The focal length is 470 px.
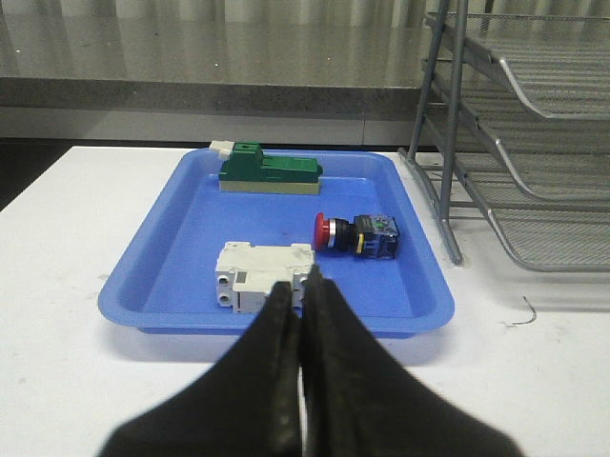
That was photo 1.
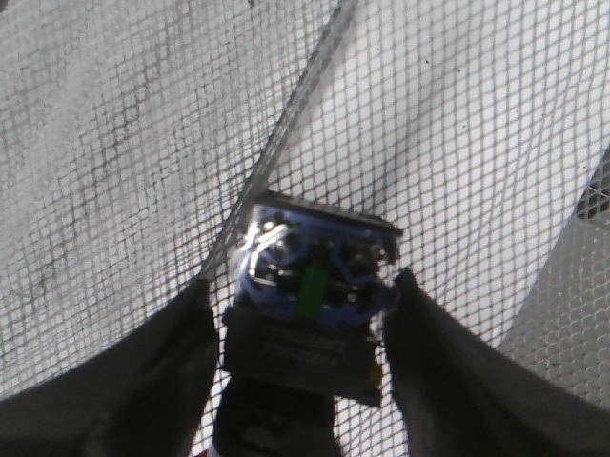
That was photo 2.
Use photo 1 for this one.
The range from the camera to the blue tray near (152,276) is 15.7 inches.
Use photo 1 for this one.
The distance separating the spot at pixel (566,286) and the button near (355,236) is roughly 7.5 inches.
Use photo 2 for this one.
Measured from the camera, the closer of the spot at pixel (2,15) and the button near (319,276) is the button near (319,276).
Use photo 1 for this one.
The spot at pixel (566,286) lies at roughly 16.4 inches from the camera.
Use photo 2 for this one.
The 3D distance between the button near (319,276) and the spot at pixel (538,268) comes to 6.1 inches.
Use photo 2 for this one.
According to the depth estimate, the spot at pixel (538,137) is 8.4 inches from the camera.
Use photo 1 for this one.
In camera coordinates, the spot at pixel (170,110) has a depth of 26.0 inches.
